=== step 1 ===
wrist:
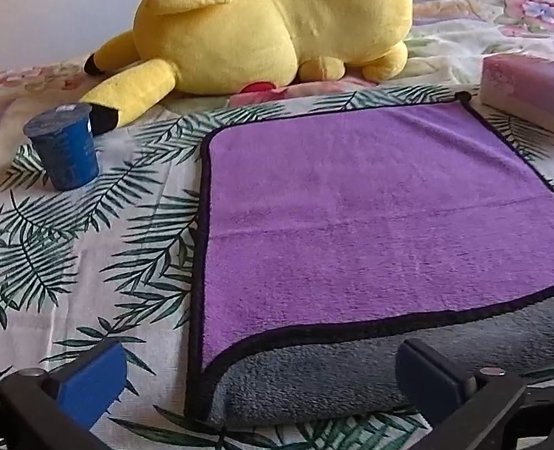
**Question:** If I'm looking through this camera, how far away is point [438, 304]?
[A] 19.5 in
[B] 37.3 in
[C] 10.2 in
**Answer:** C

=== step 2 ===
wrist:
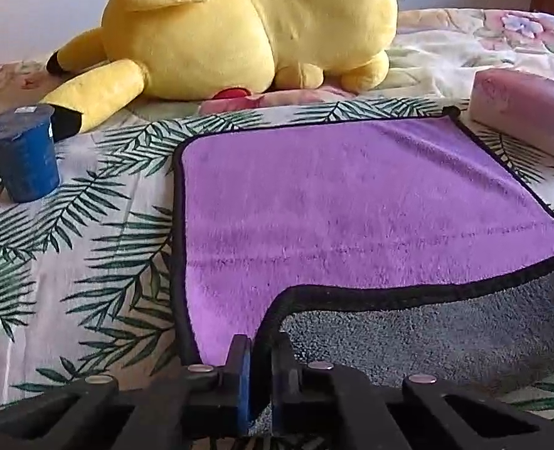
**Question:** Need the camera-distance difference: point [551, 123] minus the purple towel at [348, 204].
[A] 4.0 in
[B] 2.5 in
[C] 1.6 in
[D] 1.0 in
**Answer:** B

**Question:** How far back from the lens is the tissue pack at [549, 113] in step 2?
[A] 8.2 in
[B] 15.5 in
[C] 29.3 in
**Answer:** B

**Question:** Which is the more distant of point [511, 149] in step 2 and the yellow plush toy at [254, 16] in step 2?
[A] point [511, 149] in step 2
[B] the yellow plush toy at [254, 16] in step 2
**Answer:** B

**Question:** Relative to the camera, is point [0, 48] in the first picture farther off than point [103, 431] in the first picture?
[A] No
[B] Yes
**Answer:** B

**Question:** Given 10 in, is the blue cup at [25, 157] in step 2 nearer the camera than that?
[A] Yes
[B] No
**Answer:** B

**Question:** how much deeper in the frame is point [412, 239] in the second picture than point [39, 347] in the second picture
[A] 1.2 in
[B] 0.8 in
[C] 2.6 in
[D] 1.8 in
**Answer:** C

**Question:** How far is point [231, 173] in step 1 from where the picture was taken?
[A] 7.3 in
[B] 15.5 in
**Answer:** B

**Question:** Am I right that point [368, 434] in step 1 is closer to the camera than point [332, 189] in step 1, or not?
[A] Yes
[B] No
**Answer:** A

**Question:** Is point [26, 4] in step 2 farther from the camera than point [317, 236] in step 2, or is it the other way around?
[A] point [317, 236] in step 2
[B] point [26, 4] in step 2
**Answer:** B

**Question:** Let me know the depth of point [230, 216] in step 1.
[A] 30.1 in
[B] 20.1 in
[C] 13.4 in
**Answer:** C

